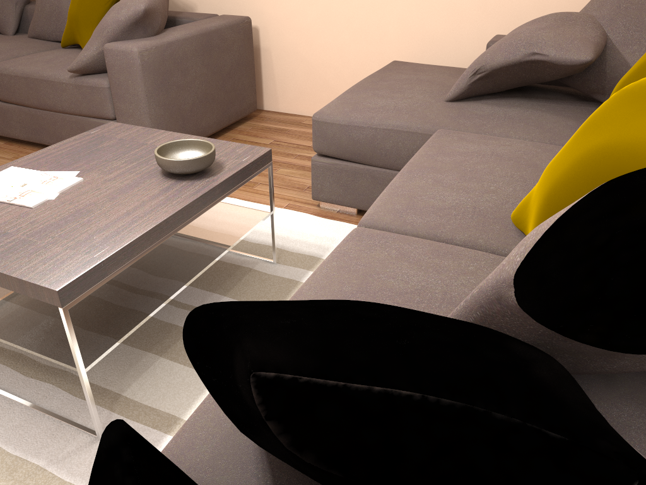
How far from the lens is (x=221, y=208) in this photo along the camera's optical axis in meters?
2.46

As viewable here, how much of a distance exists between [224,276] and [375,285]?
1.19 meters

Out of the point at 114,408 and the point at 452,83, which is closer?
the point at 114,408

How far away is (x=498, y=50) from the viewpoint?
2566mm

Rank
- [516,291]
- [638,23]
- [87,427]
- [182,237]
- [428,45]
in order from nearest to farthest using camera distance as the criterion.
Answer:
[516,291] → [87,427] → [182,237] → [638,23] → [428,45]

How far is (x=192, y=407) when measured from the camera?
182 cm

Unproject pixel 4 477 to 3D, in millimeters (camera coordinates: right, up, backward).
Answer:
(-903, -667, -1588)

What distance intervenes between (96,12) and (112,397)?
2870 mm

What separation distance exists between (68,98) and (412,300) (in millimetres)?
2959

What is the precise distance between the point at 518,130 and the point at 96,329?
1.89m

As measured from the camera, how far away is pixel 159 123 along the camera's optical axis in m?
3.39

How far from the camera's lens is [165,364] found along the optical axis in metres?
1.98

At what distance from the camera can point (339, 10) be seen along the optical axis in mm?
3982

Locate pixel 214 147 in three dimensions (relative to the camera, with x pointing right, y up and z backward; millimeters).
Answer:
(-403, 352, -2073)

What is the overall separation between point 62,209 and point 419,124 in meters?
1.57

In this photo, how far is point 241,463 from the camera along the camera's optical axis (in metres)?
0.98

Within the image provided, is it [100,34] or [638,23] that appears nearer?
[638,23]

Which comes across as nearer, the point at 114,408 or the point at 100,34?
the point at 114,408

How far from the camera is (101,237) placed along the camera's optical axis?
166 centimetres

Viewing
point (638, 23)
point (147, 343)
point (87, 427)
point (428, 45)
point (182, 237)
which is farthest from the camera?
point (428, 45)

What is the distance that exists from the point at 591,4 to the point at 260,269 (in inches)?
84.3

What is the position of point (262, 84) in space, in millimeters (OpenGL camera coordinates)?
(-487, 1273, -4526)

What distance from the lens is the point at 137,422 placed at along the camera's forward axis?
176 cm
